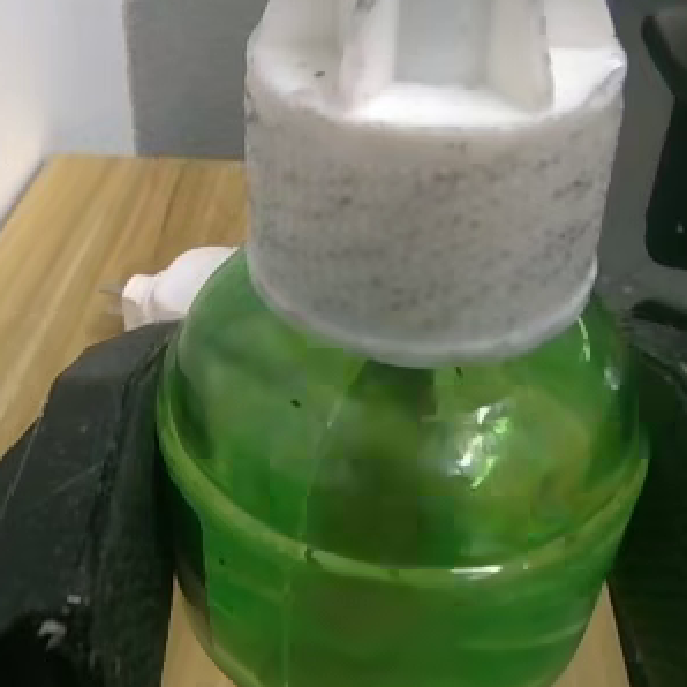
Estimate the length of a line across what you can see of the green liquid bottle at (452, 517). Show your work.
Physical span ≈ 3.5 cm
Endpoints: (171, 479), (618, 540)
Span in pixels = √((618 − 171)² + (540 − 479)²) = 451 px
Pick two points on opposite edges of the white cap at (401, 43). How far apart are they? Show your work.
Physical span ≈ 2.3 cm
Endpoints: (252, 43), (616, 43)
Span in pixels = 616 − 252 = 364 px
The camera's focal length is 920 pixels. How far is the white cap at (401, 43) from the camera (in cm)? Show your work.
Distance = focal length × physical span ÷ span in pixels = 920 × 2.3 ÷ 364 = 5.8 cm
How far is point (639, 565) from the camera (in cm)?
7.5
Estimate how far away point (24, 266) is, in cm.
47.2
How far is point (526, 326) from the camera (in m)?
0.060
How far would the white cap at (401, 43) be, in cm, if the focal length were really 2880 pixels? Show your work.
Distance = focal length × physical span ÷ span in pixels = 2880 × 2.3 ÷ 364 = 18.2 cm
